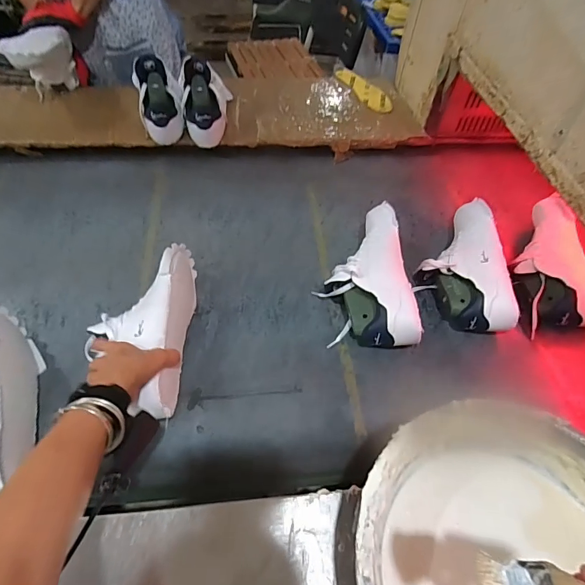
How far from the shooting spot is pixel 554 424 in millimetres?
447

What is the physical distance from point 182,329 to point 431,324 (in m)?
0.409

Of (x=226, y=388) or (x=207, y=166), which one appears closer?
(x=226, y=388)

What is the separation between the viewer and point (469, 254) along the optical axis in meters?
0.680

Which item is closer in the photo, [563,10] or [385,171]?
[563,10]

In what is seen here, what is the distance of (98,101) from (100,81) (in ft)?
0.664

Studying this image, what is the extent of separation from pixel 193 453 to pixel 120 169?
633 millimetres

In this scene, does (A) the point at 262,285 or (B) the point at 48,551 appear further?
(A) the point at 262,285

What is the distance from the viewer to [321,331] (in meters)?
0.653

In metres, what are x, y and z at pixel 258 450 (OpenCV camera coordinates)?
(-0.044, 0.207, 0.524)

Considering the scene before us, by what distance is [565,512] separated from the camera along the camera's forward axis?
0.441m

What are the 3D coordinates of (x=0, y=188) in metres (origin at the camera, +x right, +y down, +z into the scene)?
(-0.590, -0.210, 0.806)

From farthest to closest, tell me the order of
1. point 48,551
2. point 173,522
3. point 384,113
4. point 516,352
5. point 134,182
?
point 384,113
point 134,182
point 516,352
point 173,522
point 48,551

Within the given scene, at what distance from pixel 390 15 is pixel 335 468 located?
5.005 feet

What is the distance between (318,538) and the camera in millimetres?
446

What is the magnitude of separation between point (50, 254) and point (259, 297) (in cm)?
38.5

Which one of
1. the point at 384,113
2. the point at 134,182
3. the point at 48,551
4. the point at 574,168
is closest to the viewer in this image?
the point at 48,551

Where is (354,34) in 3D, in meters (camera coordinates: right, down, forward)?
(0.197, -0.825, 1.276)

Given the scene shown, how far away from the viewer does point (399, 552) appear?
42.2 centimetres

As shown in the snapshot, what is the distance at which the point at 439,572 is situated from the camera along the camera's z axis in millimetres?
413

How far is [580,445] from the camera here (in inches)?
17.46

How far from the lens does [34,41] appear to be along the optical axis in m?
0.846

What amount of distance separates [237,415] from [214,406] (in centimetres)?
3.7
